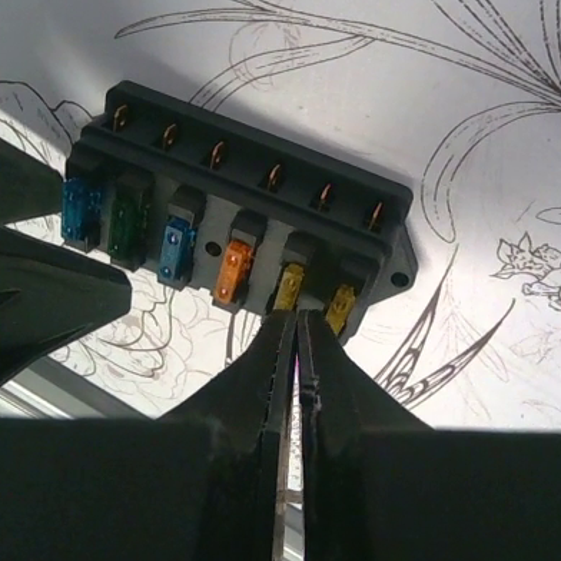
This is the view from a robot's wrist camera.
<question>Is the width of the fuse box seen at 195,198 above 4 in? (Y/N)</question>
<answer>N</answer>
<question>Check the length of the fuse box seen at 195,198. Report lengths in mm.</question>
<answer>105</answer>
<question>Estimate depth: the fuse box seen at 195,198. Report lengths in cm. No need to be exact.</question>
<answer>15</answer>
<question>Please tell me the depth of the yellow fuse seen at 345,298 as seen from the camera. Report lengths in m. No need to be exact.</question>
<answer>0.15</answer>
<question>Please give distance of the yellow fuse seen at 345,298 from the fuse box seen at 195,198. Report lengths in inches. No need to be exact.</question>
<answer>2</answer>
